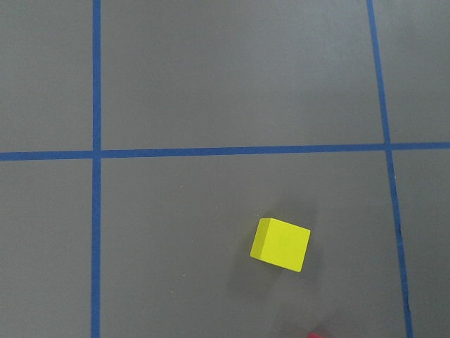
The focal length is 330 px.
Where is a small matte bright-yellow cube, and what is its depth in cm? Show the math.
Location: (280, 243)
Edge pixels: (255, 236), (305, 251)
Size in pixels = √((305 - 255)² + (251 - 236)²) = 52 px
Actual size ≈ 6.3 cm
Depth = focal length × actual size / size in pixels = 330 × 6.3 / 52 = 40.0 cm
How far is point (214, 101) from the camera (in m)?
0.441
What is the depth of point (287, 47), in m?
0.470
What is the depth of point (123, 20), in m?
0.436
